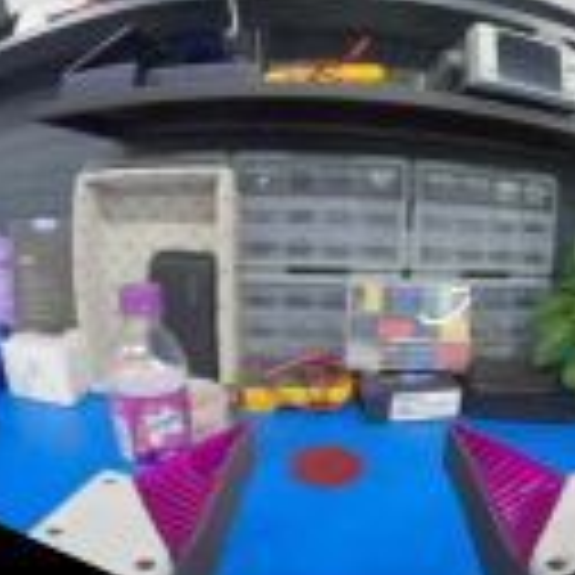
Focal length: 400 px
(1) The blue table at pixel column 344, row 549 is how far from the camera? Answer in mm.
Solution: Its depth is about 298 mm.
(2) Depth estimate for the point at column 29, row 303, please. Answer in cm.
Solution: It's 58.8 cm away.
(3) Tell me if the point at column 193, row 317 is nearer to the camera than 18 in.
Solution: No
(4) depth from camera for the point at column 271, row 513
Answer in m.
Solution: Roughly 0.353 m from the viewpoint.
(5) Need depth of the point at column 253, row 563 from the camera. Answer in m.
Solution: 0.283 m, roughly.
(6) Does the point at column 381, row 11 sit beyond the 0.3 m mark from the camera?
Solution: Yes
